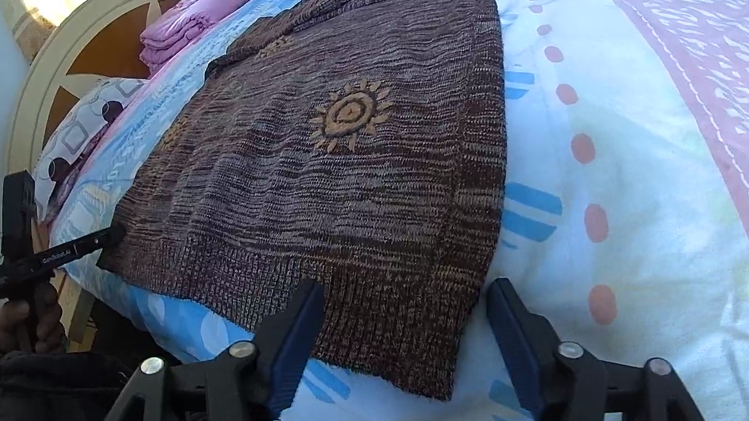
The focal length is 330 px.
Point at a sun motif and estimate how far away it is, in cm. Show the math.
Position in the image: (354, 111)
Edge pixels: (315, 143), (385, 87)
Size in pixels = √((385 - 315)² + (143 - 87)²) = 90 px
True size ≈ 5.2 cm
Distance from the camera = focal length · true size / size in pixels = 330 · 5.2 / 90 = 19.1 cm
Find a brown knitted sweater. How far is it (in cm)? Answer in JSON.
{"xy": [339, 149], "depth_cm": 17.0}
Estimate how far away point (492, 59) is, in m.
0.165
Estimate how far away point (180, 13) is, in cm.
102.2
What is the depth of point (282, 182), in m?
0.174
